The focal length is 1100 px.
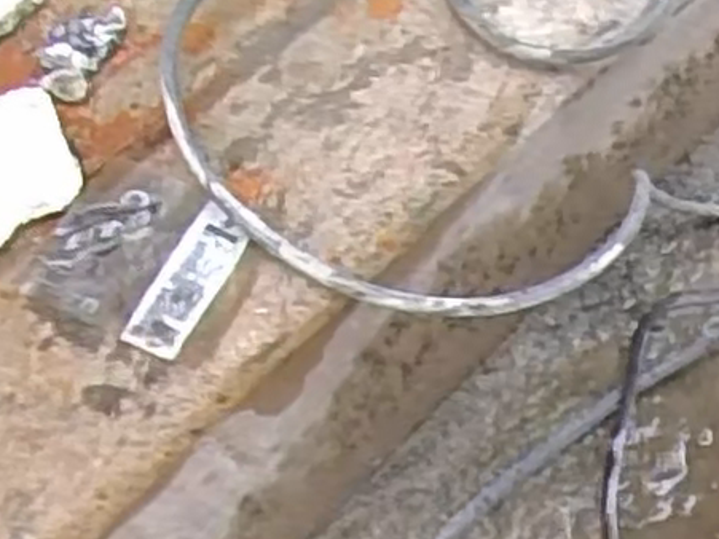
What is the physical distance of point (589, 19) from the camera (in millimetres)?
490

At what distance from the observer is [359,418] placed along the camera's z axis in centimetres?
55.6

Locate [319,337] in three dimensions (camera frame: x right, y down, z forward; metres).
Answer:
(-0.015, 0.028, 0.477)

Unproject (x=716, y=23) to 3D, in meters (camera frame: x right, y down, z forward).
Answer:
(0.187, -0.129, 0.551)

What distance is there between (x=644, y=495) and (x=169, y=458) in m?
0.256

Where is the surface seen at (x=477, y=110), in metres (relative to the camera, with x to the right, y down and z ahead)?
(0.052, -0.070, 0.481)

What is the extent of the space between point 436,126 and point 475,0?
6.8 centimetres

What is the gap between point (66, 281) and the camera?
0.482 meters

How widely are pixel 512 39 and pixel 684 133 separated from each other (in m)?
0.188

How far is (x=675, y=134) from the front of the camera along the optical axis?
621 millimetres

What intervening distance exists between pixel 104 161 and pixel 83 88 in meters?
0.039

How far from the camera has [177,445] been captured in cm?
45.6

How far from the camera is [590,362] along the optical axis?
617 millimetres

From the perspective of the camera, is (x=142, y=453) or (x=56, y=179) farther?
(x=56, y=179)

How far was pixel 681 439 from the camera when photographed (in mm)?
586

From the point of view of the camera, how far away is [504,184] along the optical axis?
503mm

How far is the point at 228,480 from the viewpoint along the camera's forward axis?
50.0 cm

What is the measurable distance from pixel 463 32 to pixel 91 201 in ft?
0.583

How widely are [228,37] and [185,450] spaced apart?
0.189 metres
